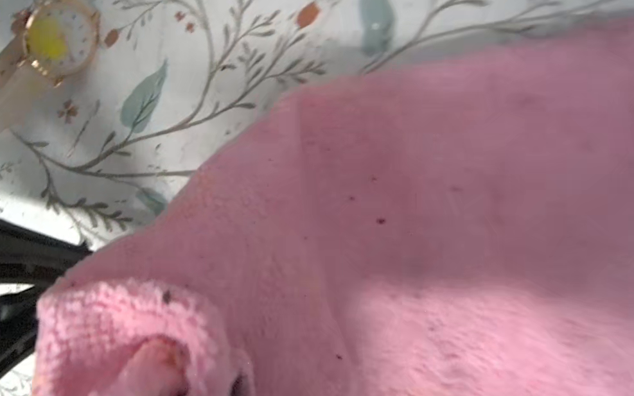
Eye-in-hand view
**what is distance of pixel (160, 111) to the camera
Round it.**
17 cm

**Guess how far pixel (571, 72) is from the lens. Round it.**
15 cm

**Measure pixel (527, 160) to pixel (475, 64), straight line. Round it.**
3 cm

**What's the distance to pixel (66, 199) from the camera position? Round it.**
18 cm

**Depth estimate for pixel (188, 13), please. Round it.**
17 cm

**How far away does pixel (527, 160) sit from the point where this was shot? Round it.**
15 cm

